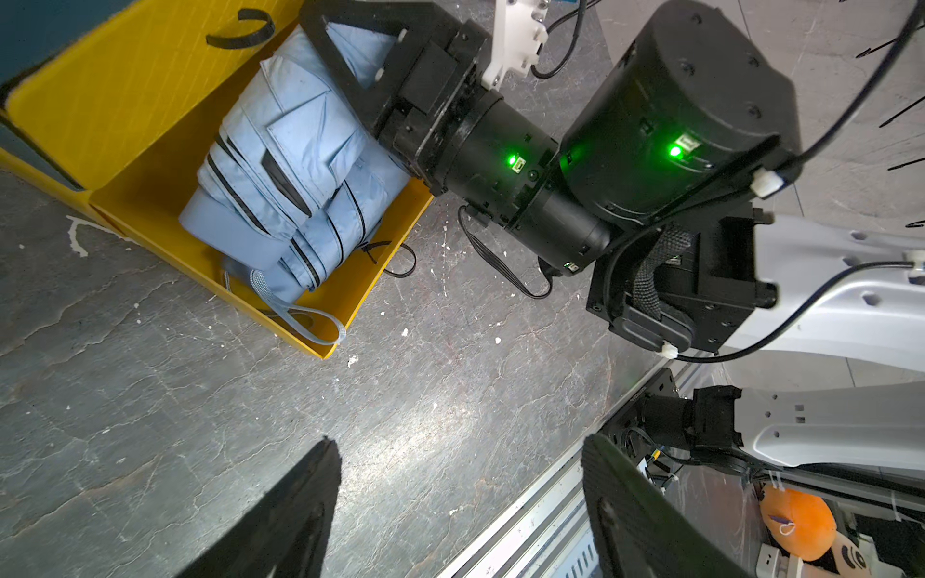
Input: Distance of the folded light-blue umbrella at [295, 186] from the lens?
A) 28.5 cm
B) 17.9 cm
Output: B
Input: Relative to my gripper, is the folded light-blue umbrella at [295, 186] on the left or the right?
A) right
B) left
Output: B
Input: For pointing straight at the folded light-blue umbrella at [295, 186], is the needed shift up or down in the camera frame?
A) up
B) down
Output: A
